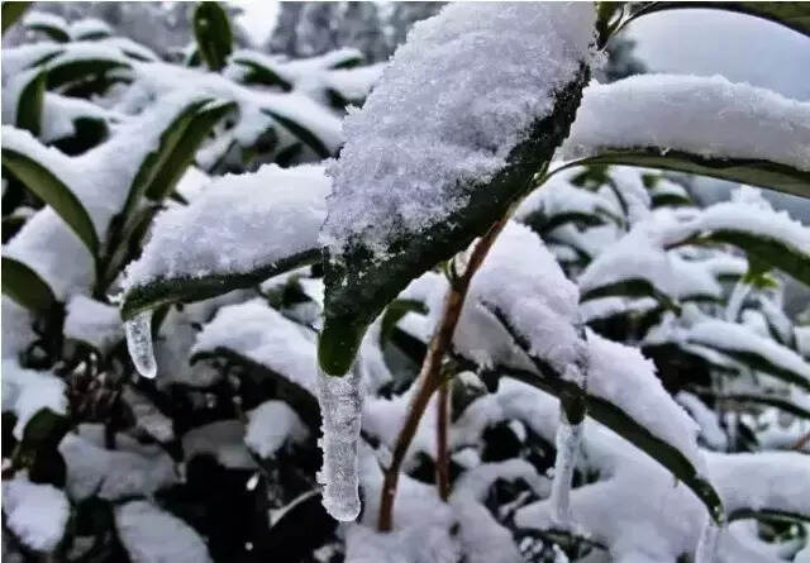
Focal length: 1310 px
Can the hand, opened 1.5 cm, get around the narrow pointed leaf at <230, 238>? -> no
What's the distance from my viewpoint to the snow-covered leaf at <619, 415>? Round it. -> about 45 cm
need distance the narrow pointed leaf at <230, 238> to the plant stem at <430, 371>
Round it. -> about 10 cm
